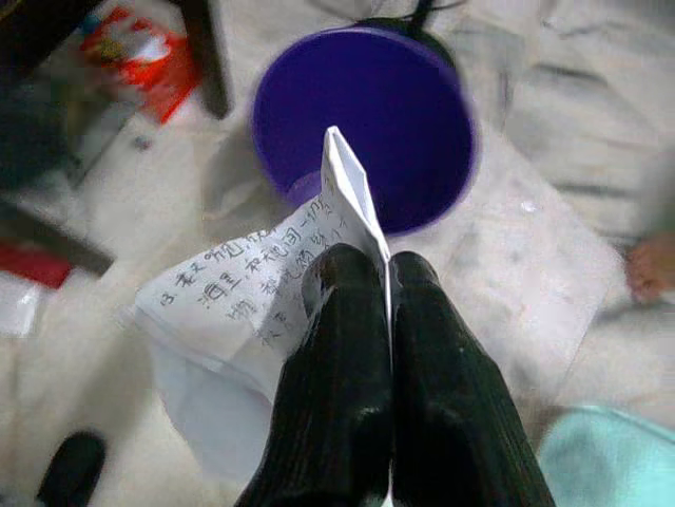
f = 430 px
Query: how far away is the spot at [161, 145] from the camera in this shot
Round it.
Result: About 77 cm from the camera.
Query: Can you estimate how far the spot at [161, 145] is from the spot at [60, 396]? Round it.
Result: ~44 cm
Query: Along the viewing direction, how far away is the spot at [190, 129]? Round it.
Result: The spot at [190, 129] sits about 79 cm away.
Query: camera to the spot at [166, 141] distance pls
Round it.
Result: Depth: 78 cm.
